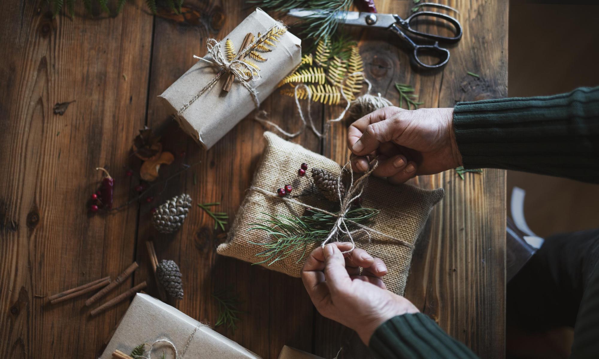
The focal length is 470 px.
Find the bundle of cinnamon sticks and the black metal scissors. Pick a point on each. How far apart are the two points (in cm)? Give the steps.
Bundle of cinnamon sticks: pixel (101, 292), depth ≈ 61.4 cm
Black metal scissors: pixel (395, 27), depth ≈ 64.5 cm
Gap in the image plane ≈ 52.4 cm
Depth gap = 64.5 - 61.4 = 3.1 cm
Total distance = √(gap in the image plane² + depth gap²) = √(52.4² + 3.1²) = 52.5 cm
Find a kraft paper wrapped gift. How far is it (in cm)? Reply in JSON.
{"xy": [237, 98], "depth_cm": 58.3}
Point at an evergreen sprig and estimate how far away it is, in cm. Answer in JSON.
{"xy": [302, 231], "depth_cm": 56.3}
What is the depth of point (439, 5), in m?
0.652
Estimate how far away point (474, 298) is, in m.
0.610
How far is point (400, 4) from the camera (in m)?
0.655
